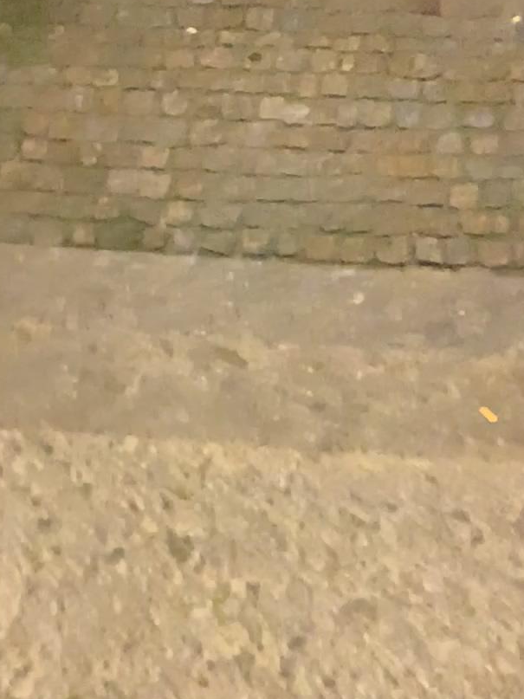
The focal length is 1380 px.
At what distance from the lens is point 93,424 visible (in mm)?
1760

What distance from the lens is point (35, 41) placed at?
293 cm

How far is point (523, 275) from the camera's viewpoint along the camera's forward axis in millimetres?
2363

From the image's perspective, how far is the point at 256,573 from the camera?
143cm

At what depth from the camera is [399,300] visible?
222cm

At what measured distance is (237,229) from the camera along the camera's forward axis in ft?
8.16

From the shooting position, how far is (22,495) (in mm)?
1513

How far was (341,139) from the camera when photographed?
8.82 feet

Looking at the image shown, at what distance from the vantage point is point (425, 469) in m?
1.56

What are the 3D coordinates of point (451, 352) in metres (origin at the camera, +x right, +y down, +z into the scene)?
(0.28, 0.01, 2.02)
